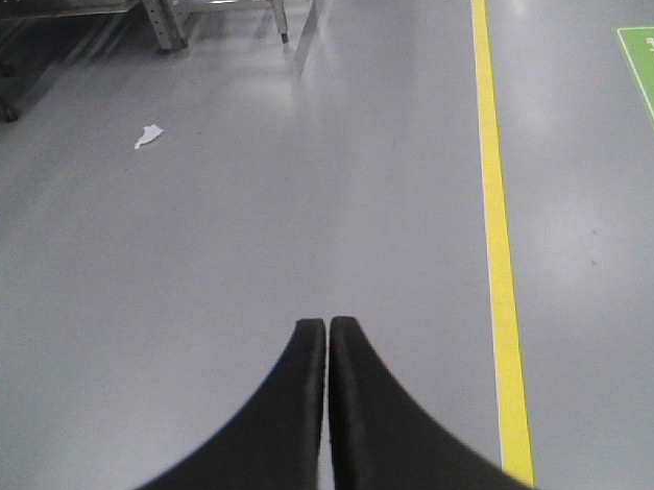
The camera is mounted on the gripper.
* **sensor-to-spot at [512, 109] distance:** 5.7 ft
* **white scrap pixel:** [149, 136]
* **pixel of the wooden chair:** No wooden chair in view
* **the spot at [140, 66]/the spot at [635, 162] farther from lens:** The spot at [140, 66]
